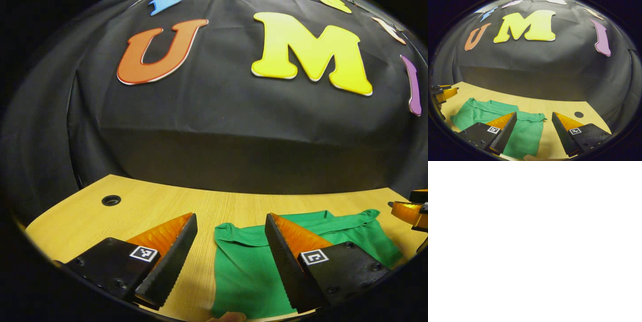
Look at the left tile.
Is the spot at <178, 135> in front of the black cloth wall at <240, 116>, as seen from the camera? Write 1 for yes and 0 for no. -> 0
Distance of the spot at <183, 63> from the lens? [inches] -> 9.7 inches
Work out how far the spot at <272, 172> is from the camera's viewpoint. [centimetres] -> 29.8 centimetres
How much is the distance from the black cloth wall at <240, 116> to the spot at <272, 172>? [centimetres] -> 15.6 centimetres
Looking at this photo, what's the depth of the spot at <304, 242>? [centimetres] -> 7.3 centimetres
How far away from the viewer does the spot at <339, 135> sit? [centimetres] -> 22.0 centimetres
